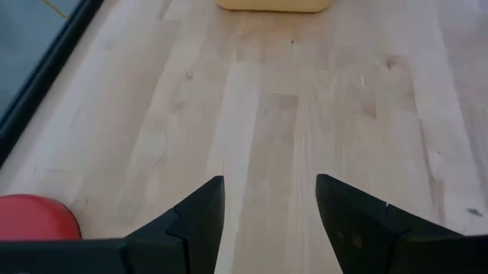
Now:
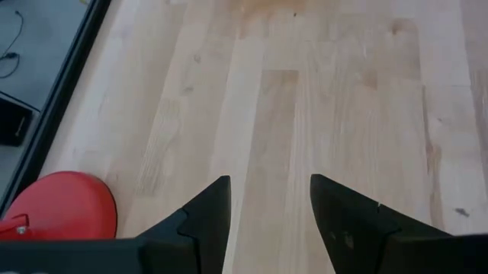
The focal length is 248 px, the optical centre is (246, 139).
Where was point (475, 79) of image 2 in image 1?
[466, 115]
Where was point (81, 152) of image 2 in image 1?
[43, 171]
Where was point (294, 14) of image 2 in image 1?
[292, 42]
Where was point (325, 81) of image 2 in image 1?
[325, 108]
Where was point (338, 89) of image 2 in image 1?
[338, 117]
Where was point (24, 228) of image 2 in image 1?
out of view
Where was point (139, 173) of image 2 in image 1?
[115, 199]
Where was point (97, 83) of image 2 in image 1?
[72, 94]
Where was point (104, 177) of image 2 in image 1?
[70, 203]
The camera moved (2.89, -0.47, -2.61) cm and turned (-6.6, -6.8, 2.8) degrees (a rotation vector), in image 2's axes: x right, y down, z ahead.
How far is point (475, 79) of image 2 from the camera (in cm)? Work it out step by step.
In image 1: (466, 115)
Lens distortion: small
With the camera's turn undone = (466, 115) rotated by (6.6, 6.8, -2.8) degrees = (529, 67)
Parallax in x = 529 - 475 = 54 px
Pixels from centre = 529 - 246 = 283 px
Depth = (focal length * move right - pixels from centre * move ahead) / parallax = (248 * 2.89 - 283 * (-2.61)) / 54 = (716.72 - (-738.63)) / 54 = 1455.35 / 54 = 27.0 cm
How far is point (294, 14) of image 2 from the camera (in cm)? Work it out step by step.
In image 1: (292, 42)
Lens distortion: small
With the camera's turn undone = (292, 42) rotated by (6.6, 6.8, -2.8) degrees = (321, 1)
Parallax in x = 321 - 294 = 27 px
Pixels from centre = 321 - 246 = 75 px
Depth = (focal length * move right - pixels from centre * move ahead) / parallax = (248 * 2.89 - 75 * (-2.61)) / 27 = (716.72 - (-195.75)) / 27 = 912.47 / 27 = 33.8 cm
